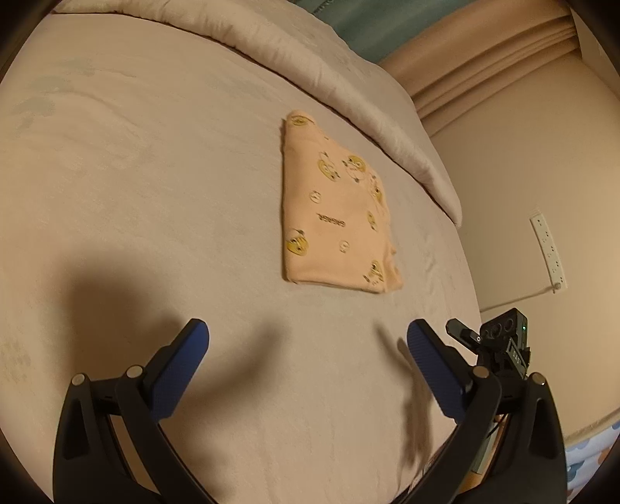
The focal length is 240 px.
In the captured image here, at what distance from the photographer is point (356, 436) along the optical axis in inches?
7.14

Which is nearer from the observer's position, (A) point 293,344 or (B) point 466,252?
(A) point 293,344

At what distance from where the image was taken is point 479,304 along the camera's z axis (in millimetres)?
1004

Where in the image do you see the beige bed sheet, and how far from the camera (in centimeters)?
(136,175), 14.2 centimeters

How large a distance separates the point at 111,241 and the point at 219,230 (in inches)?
3.43

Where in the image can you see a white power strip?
(548,248)

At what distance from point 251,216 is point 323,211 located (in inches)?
2.95

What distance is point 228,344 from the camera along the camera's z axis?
0.492 feet

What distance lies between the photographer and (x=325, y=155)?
28.2cm

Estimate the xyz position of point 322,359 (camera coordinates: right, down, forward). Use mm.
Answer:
(11, 95, 199)

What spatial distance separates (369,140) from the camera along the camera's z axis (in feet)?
1.685

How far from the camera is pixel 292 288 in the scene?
209 mm

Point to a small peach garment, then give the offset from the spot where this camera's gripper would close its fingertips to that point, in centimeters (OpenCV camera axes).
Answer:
(333,217), offset (2.4, -7.2, 11.6)

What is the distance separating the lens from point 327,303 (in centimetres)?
23.0

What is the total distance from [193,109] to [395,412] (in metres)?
0.425

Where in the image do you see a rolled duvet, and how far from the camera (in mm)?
(310, 85), 381 mm

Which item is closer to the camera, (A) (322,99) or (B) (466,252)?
(A) (322,99)

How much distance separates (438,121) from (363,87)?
1073 mm

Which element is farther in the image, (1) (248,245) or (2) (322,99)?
(2) (322,99)

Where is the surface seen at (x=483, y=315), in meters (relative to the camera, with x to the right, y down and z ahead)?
(0.898, 0.325, 0.972)

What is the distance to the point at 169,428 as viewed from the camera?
9.6 cm
